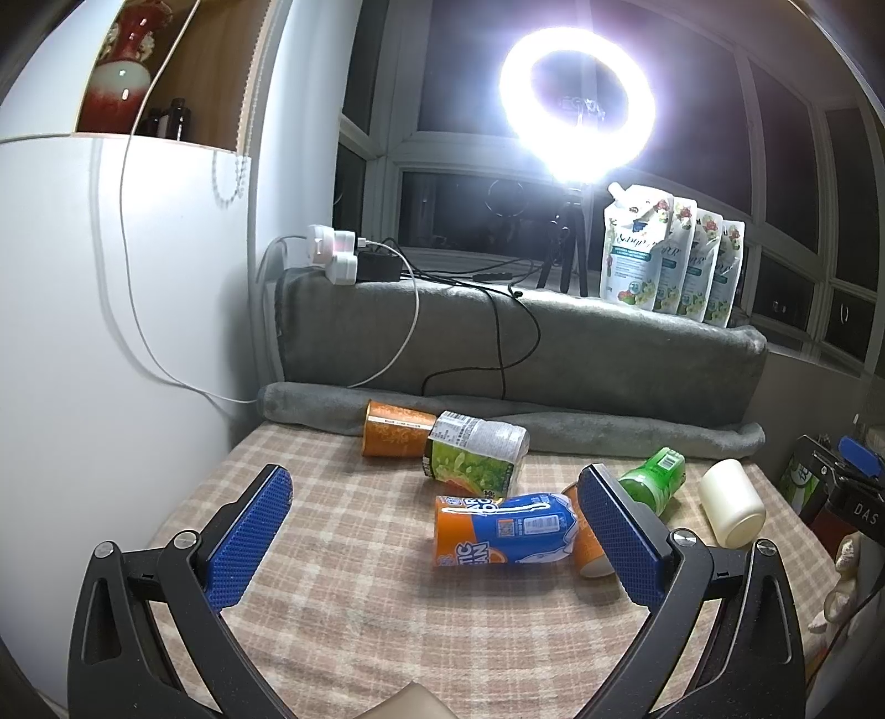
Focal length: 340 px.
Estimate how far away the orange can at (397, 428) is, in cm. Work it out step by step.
True size ≈ 5.9 cm
Edges: (392, 457), (402, 408)
Size in pixels = √((402 − 392)² + (457 − 408)²) = 50 px
Depth = focal length × true size / size in pixels = 340 × 5.9 / 50 = 40.1 cm
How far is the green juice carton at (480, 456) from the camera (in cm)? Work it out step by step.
True size ≈ 9.9 cm
Edges: (426, 443), (521, 467)
Size in pixels = √((521 − 426)² + (467 − 443)²) = 98 px
Depth = focal length × true size / size in pixels = 340 × 9.9 / 98 = 34.3 cm
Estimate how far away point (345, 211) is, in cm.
99.3
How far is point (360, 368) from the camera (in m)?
0.47
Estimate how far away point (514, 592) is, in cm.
23.9
